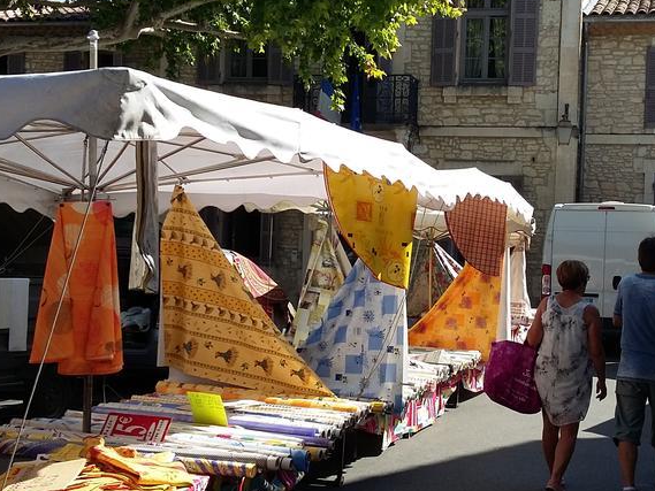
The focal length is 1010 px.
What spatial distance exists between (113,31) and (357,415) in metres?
8.60

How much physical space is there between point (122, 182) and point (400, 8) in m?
6.59

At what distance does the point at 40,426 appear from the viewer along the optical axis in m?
5.68

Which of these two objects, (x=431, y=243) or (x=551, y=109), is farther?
(x=551, y=109)

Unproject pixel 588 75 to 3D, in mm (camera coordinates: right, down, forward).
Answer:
(5462, -3575, 20708)

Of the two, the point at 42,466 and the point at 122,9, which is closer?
the point at 42,466

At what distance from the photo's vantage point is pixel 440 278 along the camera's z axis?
1288 centimetres

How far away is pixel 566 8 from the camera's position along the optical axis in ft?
67.1

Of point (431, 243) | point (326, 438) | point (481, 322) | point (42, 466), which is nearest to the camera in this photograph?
point (42, 466)

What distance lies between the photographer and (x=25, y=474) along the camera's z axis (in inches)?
178

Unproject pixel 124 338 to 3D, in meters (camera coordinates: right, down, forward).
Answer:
(-1.88, 0.87, 9.66)

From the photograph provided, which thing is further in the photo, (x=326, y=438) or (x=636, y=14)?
(x=636, y=14)

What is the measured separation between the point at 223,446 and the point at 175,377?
6.45 ft

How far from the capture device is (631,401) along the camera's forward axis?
19.3ft

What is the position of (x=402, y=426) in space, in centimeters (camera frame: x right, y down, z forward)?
(59, 142, 787)

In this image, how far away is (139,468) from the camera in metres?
4.46

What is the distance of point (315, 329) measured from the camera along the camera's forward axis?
308 inches

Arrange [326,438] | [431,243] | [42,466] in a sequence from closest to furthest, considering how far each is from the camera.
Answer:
1. [42,466]
2. [326,438]
3. [431,243]

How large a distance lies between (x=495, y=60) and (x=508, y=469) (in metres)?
15.3

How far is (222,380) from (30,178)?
6.45 ft

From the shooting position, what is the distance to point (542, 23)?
2062 centimetres

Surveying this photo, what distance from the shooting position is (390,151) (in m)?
7.27

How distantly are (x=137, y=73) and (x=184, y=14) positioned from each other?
421 inches
